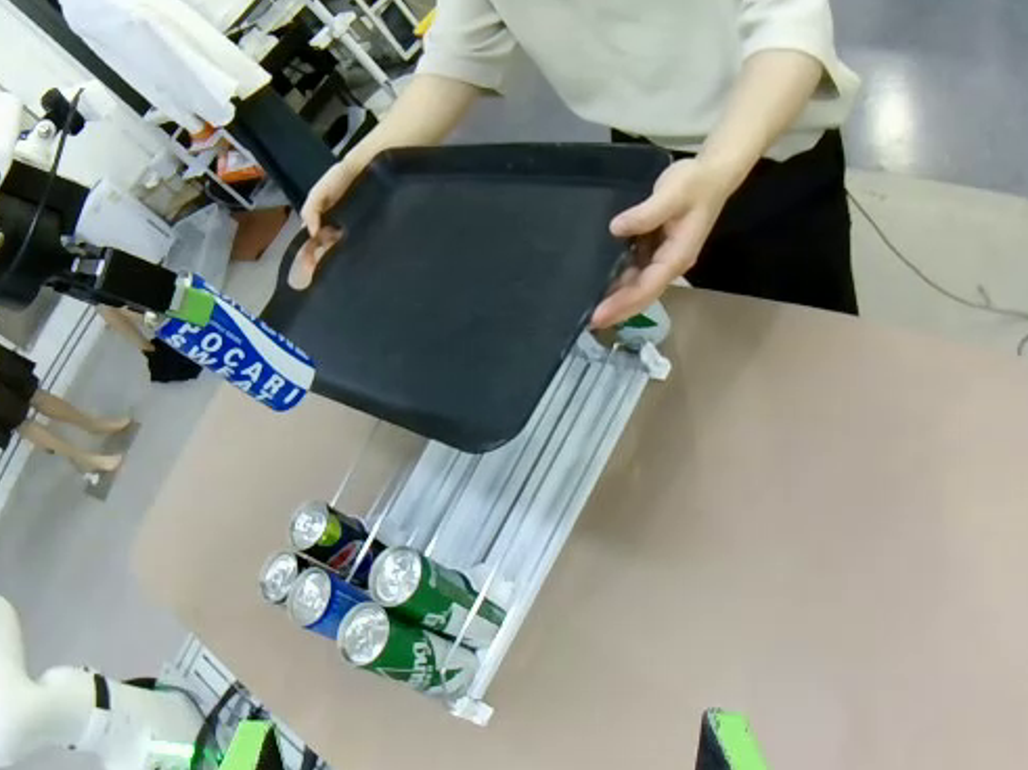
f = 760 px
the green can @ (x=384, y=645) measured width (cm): 5
